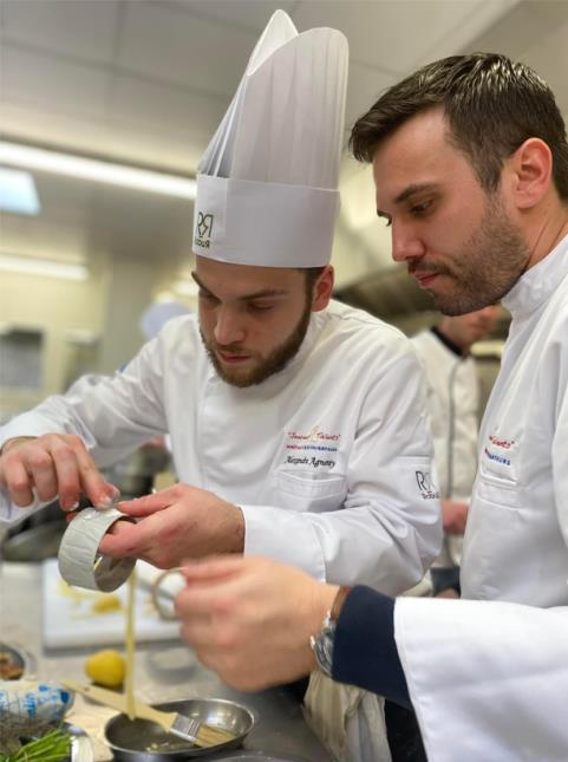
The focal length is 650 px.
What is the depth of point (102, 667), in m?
1.167
